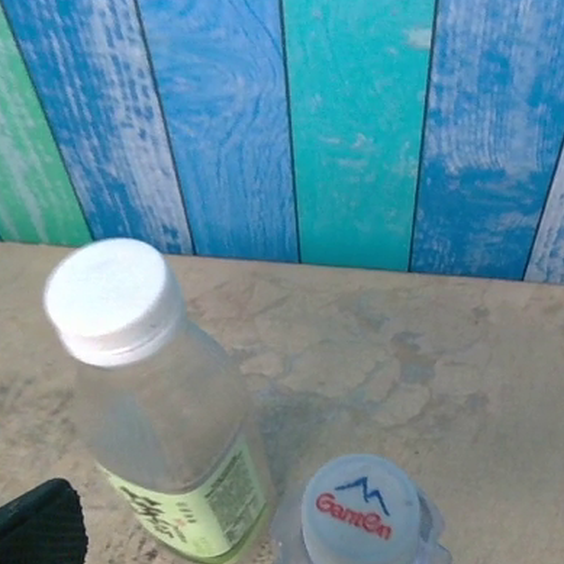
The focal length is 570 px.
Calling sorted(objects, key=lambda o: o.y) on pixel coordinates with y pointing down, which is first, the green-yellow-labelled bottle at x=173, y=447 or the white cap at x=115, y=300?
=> The white cap.
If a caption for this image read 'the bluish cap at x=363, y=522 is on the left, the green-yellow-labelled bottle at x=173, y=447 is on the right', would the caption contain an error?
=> Yes.
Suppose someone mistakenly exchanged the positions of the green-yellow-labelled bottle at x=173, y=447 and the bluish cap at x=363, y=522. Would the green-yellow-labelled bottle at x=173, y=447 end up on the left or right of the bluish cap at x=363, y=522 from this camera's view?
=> Right.
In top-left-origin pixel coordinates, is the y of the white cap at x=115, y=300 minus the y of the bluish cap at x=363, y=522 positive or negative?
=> Negative.
